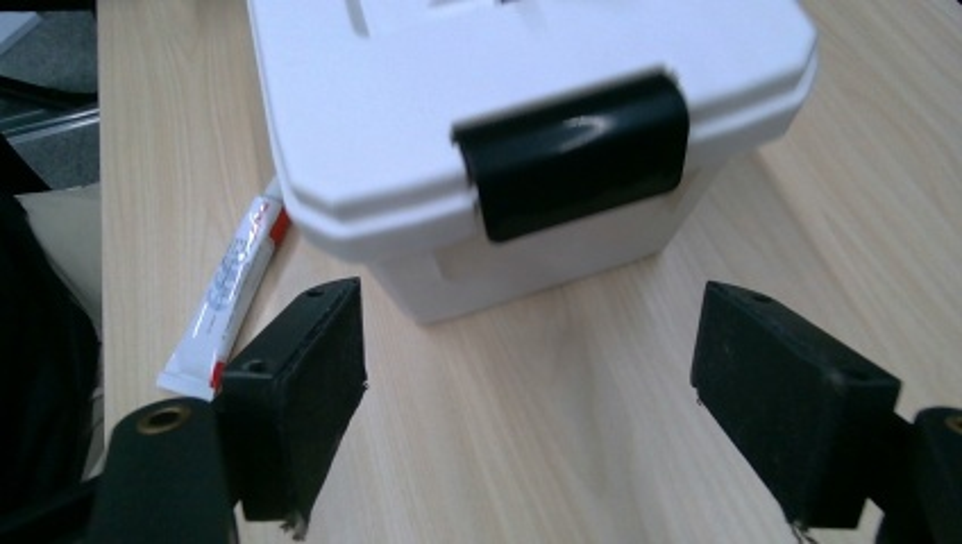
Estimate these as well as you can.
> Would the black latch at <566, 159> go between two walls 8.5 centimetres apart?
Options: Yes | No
Yes
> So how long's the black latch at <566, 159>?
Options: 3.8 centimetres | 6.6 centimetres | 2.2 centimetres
6.6 centimetres
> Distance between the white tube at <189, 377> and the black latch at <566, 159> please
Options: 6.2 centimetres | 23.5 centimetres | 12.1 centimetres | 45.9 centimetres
23.5 centimetres
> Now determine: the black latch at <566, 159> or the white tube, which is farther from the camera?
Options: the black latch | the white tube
the white tube
